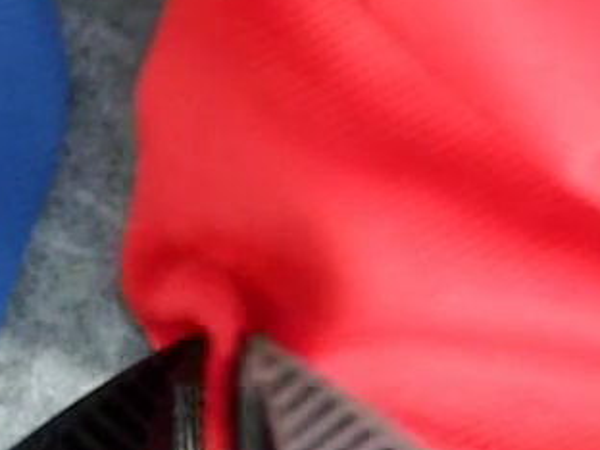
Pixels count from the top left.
How far from the camera would you say pixel <77, 131> is? Answer in a sentence.

The camera is 0.142 meters from pixel <77, 131>.

How far into the scene is pixel <33, 195>, counting from the camera? Answer in a sentence.

I'd estimate 0.133 meters.

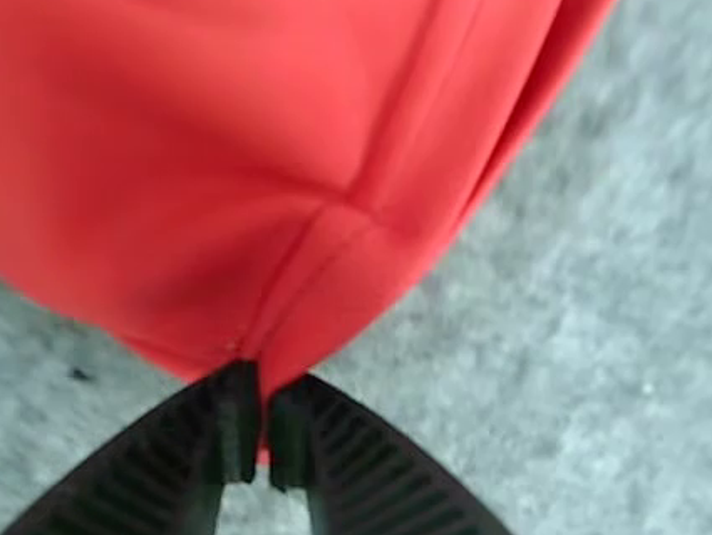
How far from the camera would you say pixel <506, 240> is? Answer in a sentence.

The camera is 0.131 meters from pixel <506, 240>.

How far into the scene is pixel <396, 314>, counting from the camera? Answer in a sentence.

I'd estimate 0.133 meters.

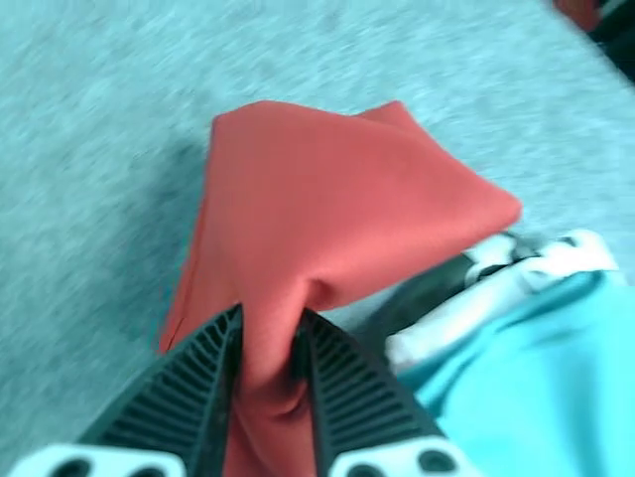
How far from the camera would you say pixel <135, 183> is? Answer in a sentence.

The camera is 0.293 meters from pixel <135, 183>.

How far into the scene is pixel <175, 174>, counting from the camera? Answer in a sentence.

I'd estimate 0.293 meters.

